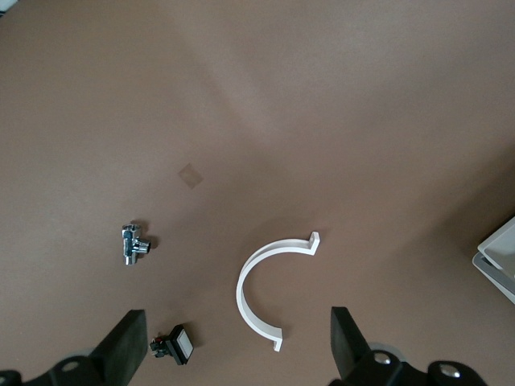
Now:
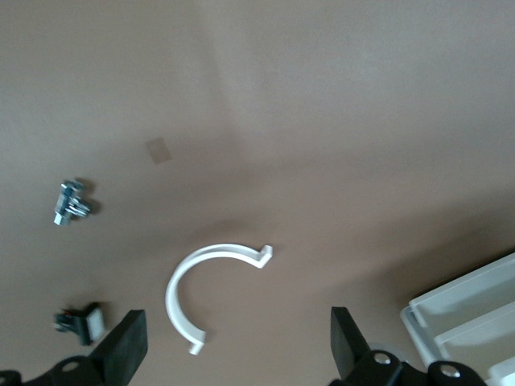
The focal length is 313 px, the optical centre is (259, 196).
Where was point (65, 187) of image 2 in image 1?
[125, 232]
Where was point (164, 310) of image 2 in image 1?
[240, 317]
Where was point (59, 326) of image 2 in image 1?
[156, 353]
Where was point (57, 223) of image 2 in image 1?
[128, 264]
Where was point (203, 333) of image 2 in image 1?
[279, 330]
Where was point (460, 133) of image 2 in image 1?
[474, 62]
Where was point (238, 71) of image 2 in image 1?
[236, 82]
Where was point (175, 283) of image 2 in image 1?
[240, 290]
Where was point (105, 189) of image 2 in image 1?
[156, 223]
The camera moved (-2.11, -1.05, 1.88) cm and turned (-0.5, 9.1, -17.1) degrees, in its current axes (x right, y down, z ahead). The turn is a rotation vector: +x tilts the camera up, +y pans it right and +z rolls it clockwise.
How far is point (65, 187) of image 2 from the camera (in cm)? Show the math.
In image 1: (125, 232)
Lens distortion: small
Corrected for the turn = (125, 232) rotated by (0.5, -9.1, 17.1) degrees = (57, 180)
Disparity in x = 57 − 65 = -8 px, too small to triangulate
Depth ≈ 38.3 cm
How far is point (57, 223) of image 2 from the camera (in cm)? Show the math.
In image 1: (128, 264)
Lens distortion: small
Corrected for the turn = (128, 264) rotated by (0.5, -9.1, 17.1) degrees = (50, 214)
Disparity in y = 214 − 223 = -9 px, too small to triangulate
Depth ≈ 39.3 cm
